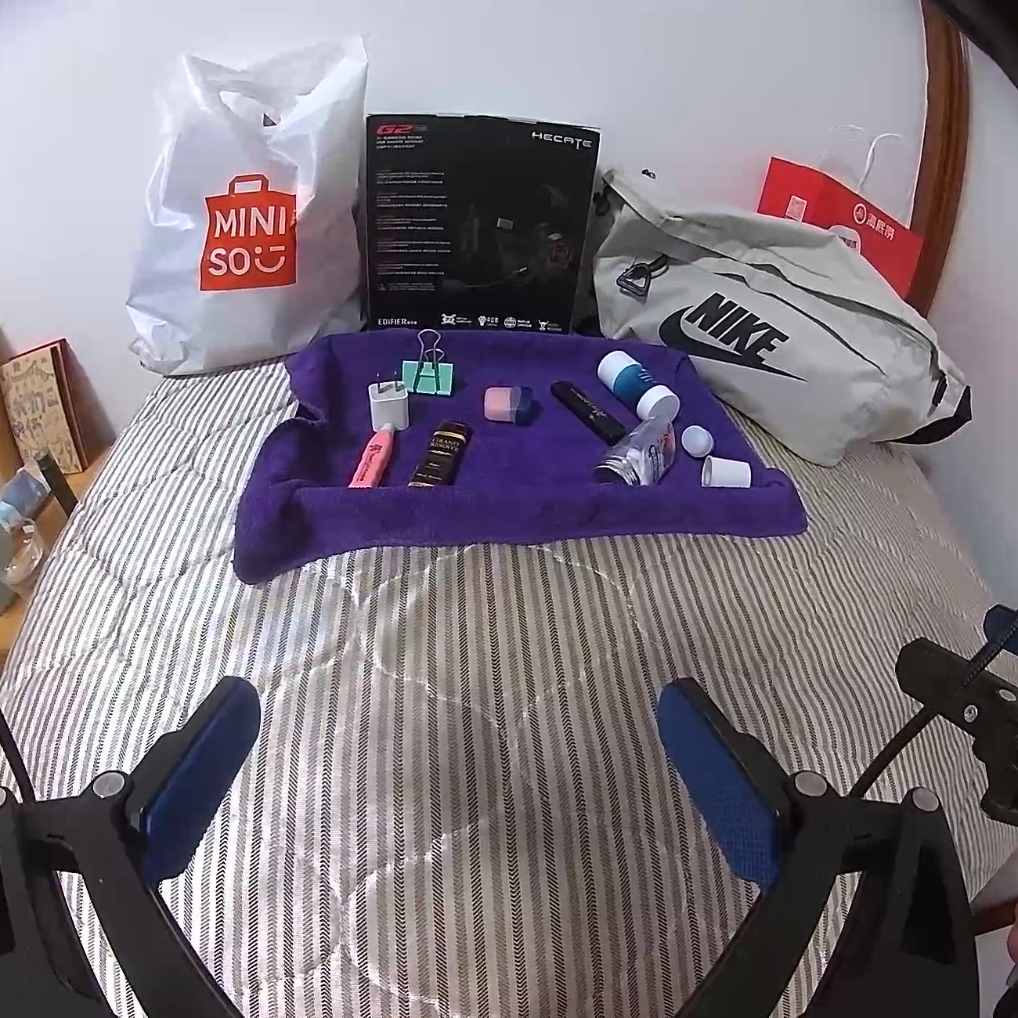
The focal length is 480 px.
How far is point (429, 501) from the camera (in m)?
0.262
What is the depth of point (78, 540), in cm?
27.4
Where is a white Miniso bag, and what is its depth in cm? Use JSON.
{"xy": [247, 259], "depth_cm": 32.1}
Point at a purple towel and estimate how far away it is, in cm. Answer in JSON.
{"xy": [538, 468], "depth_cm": 32.6}
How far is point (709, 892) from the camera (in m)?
0.154
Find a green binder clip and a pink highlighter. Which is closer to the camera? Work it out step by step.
Green binder clip: pixel (429, 376), depth ≈ 37.3 cm
Pink highlighter: pixel (377, 450), depth ≈ 31.4 cm
Comparison: 31.4 < 37.3
Closer to the camera: pink highlighter
